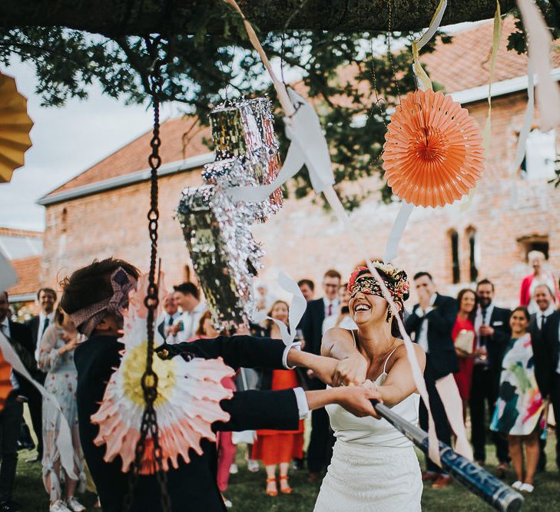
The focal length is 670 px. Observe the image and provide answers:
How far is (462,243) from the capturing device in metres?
14.7

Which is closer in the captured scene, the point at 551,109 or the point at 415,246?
the point at 551,109

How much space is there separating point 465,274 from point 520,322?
8.70 metres

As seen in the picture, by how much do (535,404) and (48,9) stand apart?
539cm

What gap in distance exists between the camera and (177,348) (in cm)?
211

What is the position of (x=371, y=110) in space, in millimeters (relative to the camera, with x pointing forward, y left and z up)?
(3074, -423, 671)

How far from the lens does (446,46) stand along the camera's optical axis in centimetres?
1647

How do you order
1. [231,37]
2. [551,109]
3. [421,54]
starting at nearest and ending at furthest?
1. [551,109]
2. [231,37]
3. [421,54]

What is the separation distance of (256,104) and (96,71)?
1.63m

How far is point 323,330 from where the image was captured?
21.9ft

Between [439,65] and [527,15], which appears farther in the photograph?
[439,65]

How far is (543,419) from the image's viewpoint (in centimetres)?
629

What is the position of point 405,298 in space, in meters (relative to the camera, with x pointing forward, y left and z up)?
(3.06, -0.58, -0.20)

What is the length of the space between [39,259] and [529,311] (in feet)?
85.8

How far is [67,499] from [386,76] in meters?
4.71

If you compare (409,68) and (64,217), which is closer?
(409,68)

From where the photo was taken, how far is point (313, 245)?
1728 centimetres

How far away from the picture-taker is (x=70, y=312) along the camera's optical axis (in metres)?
2.09

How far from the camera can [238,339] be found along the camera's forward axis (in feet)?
7.41

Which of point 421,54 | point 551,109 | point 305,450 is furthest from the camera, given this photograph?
point 305,450

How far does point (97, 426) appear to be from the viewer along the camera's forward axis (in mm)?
1950

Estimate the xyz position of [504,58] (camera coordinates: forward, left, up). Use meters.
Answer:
(14.80, -4.99, 4.39)

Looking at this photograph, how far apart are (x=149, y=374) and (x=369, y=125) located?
208 inches
